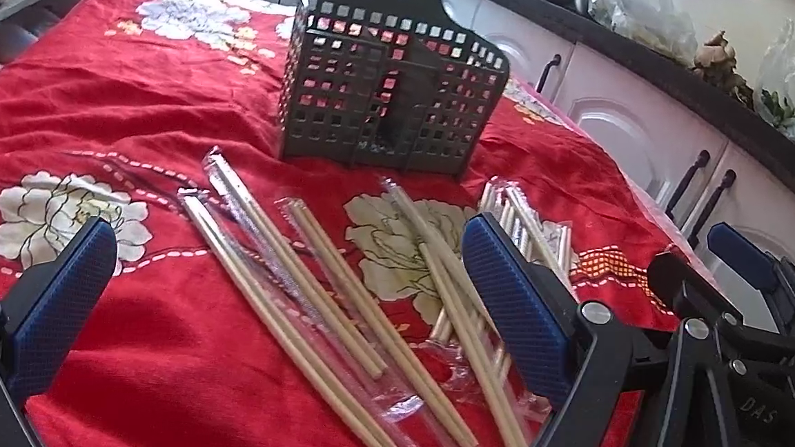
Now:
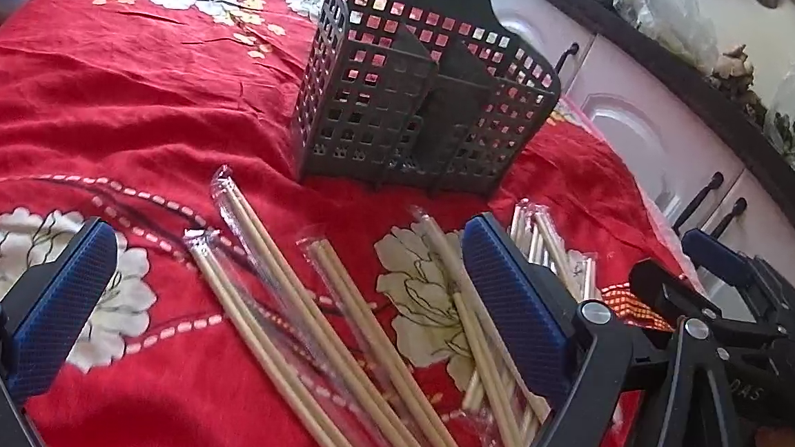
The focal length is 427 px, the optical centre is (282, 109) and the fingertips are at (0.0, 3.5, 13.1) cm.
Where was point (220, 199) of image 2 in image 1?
[211, 170]
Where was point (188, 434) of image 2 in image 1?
[167, 326]
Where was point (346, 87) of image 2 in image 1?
[311, 73]
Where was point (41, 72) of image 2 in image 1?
[61, 81]
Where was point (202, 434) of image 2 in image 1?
[179, 327]
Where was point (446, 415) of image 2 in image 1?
[414, 343]
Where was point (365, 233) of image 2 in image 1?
[336, 196]
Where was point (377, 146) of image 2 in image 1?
[346, 128]
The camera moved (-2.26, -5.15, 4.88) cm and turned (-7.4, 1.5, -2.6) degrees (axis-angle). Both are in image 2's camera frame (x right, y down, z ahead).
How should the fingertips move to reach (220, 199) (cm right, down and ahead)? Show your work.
Match in image 1: (211, 170)
Lens distortion: small
With the camera's turn undone = (211, 170) rotated by (7.4, -1.5, 2.6) degrees = (199, 111)
Parallax in y = 111 - 199 = -88 px
Pixels from centre = 111 - 109 = 2 px
Depth = (focal length * move down - pixels from centre * move ahead) / parallax = (427 * (-5.15) - 2 * 4.88) / (-88) = (-2199.05 - 9.76) / (-88) = -2208.81 / (-88) = 25.1 cm
Right of the camera = (x - centre x) * depth / focal length = (220 - 282) * 25.1 / 427 = -3.6 cm
Down from the camera = (y - centre y) * depth / focal length = (199 - 109) * 25.1 / 427 = 5.3 cm
From the fingertips = (right, down, depth) - fingertips = (-3.6, 5.3, 25.1) - (0.0, 3.5, 13.1) = (-3.6, 1.8, 12.0) cm
Between the fingers? no
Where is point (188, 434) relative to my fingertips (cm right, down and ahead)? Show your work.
Match in image 1: (167, 326)
Lens distortion: too large to triangulate
Depth by eye: about 12.3 cm
Right of the camera: about -3.6 cm
Down from the camera: about 12.2 cm
From the fingertips = (right, down, depth) - fingertips = (-3.6, 12.2, 12.3) - (0.0, 3.5, 13.1) = (-3.6, 8.7, -0.8) cm
Between the fingers? no
